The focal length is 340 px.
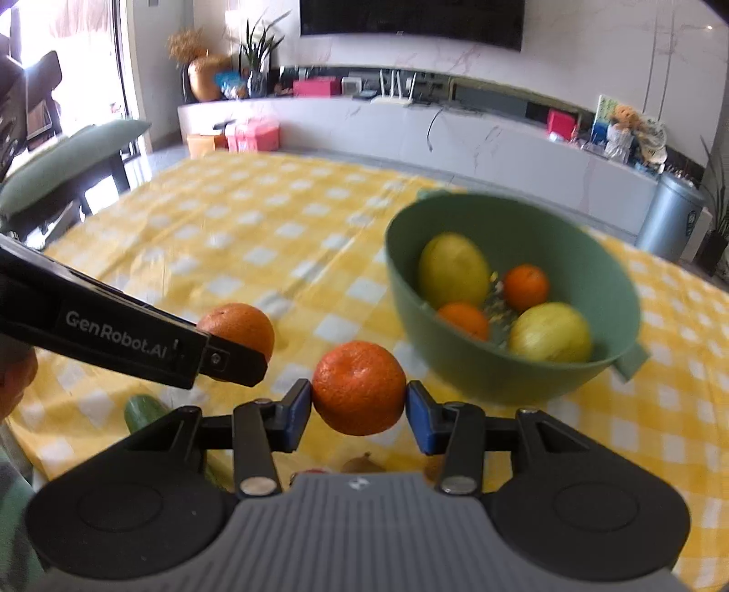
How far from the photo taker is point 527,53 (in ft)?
3.87

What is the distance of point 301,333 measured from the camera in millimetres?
270

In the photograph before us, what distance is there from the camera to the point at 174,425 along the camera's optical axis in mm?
76

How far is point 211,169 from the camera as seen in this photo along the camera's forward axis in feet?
1.82

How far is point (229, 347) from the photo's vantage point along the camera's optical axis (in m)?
0.13

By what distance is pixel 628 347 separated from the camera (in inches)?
6.05

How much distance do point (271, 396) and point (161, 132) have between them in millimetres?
2853

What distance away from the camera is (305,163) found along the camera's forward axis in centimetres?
54.9

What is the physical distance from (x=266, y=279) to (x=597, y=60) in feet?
6.08

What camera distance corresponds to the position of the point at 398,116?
149.7cm

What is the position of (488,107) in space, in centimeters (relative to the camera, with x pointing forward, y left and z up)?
(152.3, -70.1, 107.4)

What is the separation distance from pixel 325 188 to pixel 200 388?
0.34m

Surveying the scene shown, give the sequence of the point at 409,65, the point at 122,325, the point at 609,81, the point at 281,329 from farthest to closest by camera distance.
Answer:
the point at 409,65, the point at 609,81, the point at 281,329, the point at 122,325

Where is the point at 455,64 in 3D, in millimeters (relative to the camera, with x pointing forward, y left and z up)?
(1398, -505, 1257)

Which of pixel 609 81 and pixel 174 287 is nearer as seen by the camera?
pixel 174 287

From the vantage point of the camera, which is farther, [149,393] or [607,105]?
[607,105]

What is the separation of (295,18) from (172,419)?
90.78 inches

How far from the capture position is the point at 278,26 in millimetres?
1569

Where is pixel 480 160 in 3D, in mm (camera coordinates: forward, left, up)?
(1463, -582, 704)

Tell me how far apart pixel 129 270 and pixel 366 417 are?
1.154ft

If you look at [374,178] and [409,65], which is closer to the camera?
[374,178]

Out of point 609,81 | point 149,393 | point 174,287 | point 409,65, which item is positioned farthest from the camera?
point 409,65
